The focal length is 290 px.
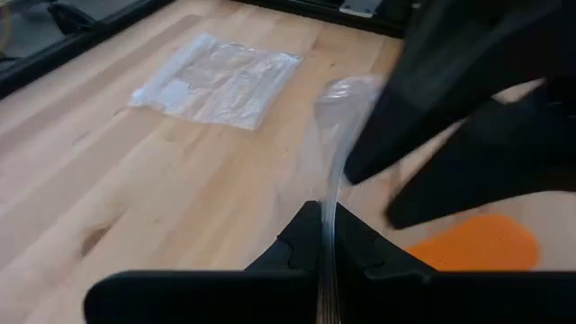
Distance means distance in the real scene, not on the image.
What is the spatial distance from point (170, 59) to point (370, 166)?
367 mm

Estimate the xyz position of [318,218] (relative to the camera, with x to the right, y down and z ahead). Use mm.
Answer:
(8, 16, 88)

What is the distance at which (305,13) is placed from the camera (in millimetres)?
476

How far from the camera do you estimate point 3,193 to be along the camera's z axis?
0.251 meters

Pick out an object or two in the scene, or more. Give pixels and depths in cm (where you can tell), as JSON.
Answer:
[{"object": "orange roll", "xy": [476, 243], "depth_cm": 19.5}, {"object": "clear film strip", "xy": [335, 135]}]

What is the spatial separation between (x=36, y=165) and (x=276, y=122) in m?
0.234

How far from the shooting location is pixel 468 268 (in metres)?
0.186

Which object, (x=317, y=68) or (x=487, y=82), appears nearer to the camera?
(x=487, y=82)

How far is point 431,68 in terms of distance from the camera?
9.3cm

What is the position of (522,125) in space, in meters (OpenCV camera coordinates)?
(0.084, -0.014, 0.105)

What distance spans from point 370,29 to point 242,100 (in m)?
0.250

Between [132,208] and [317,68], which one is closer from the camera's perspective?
[132,208]

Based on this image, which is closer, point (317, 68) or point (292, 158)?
point (292, 158)

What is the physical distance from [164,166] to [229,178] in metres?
0.065

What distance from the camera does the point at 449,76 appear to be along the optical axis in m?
0.086

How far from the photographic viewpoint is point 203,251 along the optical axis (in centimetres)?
22.5

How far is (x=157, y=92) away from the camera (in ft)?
1.129

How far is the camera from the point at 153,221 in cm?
23.9
